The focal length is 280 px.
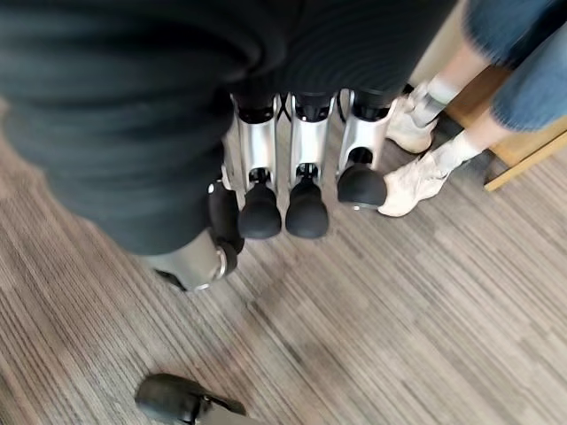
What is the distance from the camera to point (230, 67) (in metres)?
0.065

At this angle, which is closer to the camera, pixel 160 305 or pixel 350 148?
pixel 350 148

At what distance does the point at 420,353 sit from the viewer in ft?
2.331

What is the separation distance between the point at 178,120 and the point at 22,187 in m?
0.906

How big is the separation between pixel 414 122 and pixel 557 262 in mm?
615

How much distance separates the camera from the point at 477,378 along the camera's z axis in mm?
710

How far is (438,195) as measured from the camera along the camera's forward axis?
0.879m

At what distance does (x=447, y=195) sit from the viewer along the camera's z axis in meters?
0.883

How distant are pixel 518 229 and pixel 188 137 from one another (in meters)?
1.132

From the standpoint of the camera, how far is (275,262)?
739 mm

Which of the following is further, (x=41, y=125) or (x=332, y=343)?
(x=332, y=343)

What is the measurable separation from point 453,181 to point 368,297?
49.9cm

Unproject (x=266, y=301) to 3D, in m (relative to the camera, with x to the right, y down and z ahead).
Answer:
(-0.009, 0.189, 0.703)

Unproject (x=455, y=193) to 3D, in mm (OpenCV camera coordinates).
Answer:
(589, -105, 889)

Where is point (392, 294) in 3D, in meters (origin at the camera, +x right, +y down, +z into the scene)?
(0.327, 0.182, 0.750)

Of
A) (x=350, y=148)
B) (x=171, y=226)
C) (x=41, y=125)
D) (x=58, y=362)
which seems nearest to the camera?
(x=41, y=125)

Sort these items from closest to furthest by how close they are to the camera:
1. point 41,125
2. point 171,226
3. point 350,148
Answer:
point 41,125 → point 171,226 → point 350,148

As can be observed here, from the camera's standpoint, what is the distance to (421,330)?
73.0 cm

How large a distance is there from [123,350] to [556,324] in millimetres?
1150

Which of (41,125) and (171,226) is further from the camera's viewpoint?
(171,226)

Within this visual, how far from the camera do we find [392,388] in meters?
0.677

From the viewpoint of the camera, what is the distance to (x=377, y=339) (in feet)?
2.324

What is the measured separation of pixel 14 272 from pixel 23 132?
815 mm
